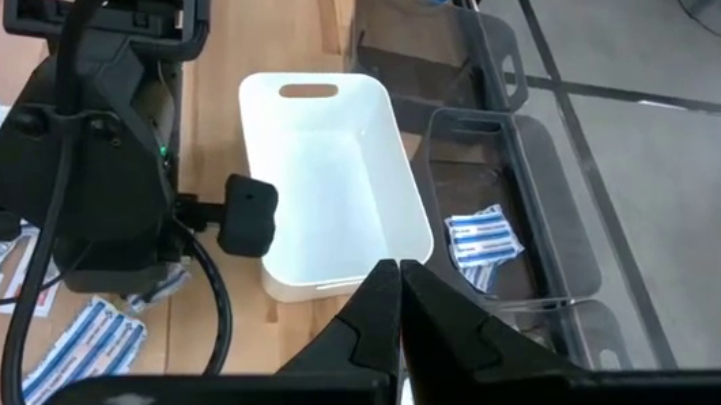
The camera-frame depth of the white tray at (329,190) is 451 mm.
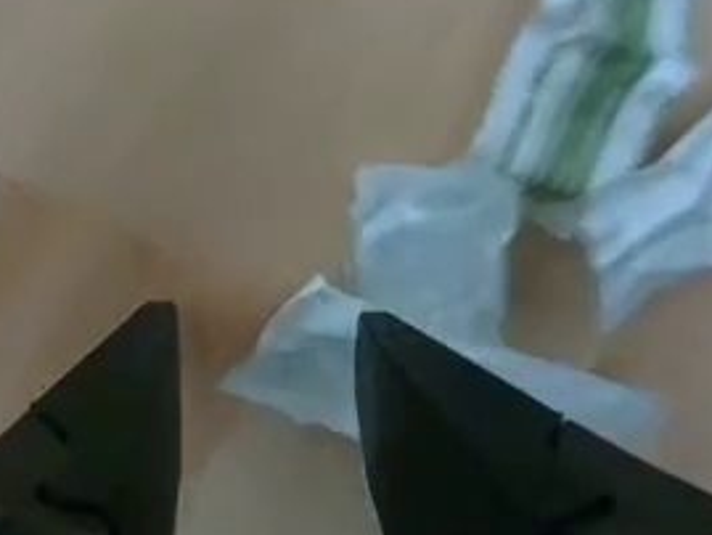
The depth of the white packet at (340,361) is 117 mm.
